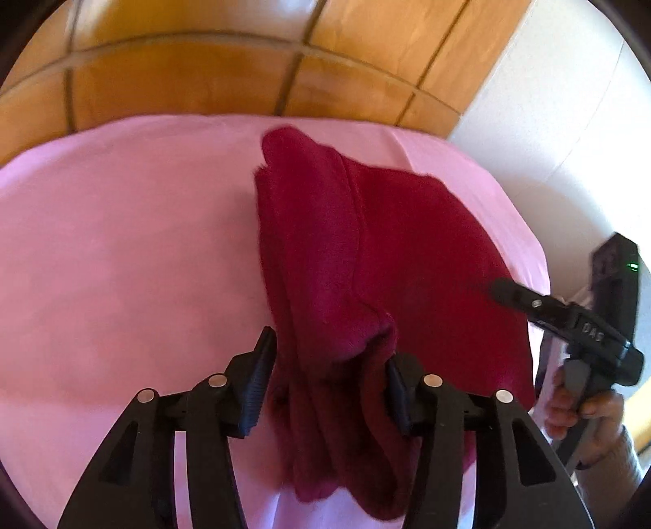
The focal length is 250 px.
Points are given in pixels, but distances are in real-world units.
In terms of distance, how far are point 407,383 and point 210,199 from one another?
0.710 feet

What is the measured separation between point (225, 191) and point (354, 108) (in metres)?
0.462

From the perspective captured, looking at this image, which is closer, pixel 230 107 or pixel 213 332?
pixel 213 332

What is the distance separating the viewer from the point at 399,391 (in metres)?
0.073

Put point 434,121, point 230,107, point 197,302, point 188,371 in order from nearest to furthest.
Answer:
point 188,371 → point 197,302 → point 230,107 → point 434,121

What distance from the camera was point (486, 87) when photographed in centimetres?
62.7

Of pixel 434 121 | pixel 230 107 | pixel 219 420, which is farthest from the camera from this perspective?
pixel 434 121

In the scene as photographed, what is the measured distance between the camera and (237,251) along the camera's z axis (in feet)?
0.605

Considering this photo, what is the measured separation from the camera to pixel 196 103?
0.310 meters

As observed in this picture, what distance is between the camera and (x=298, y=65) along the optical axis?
1.156 ft

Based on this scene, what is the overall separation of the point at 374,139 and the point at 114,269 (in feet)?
1.587

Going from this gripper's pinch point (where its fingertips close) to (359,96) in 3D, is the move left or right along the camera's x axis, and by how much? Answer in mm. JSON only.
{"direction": "right", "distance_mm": 81}

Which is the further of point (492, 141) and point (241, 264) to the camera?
point (492, 141)

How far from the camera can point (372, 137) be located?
45.7 centimetres

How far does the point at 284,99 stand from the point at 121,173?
1.125 ft

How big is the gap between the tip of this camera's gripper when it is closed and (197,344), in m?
0.079

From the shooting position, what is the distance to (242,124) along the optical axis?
332mm

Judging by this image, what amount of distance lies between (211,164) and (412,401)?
11.14 inches

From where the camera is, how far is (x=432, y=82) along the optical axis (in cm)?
53.9

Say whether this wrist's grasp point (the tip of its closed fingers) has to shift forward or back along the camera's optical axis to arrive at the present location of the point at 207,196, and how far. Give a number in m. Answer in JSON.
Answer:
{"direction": "forward", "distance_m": 0.080}

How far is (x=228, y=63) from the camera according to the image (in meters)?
0.281

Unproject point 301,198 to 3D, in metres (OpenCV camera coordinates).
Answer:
(-0.012, -0.036, 0.129)

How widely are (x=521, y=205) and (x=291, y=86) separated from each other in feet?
3.007

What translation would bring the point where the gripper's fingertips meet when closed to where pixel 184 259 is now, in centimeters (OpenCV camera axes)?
(-10.4, -4.0, 3.3)

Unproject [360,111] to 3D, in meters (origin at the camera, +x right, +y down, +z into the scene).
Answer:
(0.089, -0.388, 0.533)

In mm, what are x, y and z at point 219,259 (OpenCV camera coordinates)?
(-79, -5, 175)

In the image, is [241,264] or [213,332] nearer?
[213,332]
